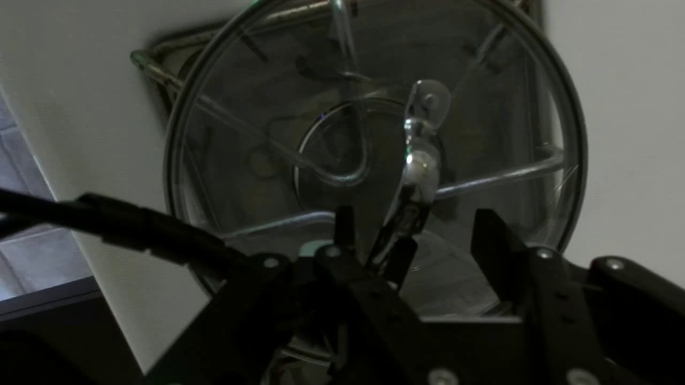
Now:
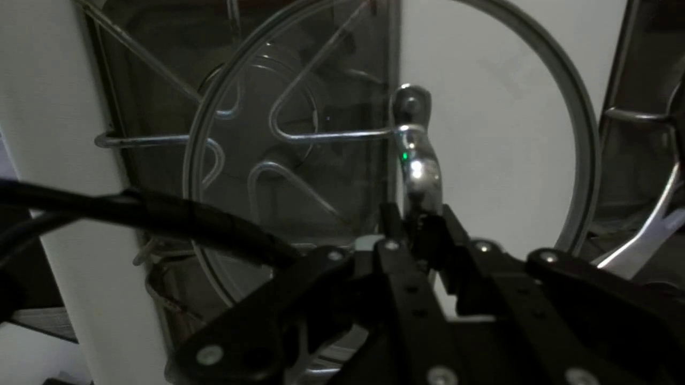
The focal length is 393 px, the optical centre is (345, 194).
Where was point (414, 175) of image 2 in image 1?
moved
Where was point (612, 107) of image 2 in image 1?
out of view
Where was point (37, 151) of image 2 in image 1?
[122, 262]
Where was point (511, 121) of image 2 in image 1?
out of view
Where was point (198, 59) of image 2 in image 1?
[295, 115]
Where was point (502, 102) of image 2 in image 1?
out of view
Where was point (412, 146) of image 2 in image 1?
moved
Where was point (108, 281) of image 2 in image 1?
out of view
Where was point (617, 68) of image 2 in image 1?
out of view
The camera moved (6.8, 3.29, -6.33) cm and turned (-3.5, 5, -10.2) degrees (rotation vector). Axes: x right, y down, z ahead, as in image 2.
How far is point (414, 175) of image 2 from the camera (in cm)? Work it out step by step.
Match in image 1: it moved, so can't triangulate
Depth: about 15.0 cm
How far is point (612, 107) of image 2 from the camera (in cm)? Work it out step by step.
Match in image 1: out of view, so can't triangulate
Depth: about 31.7 cm
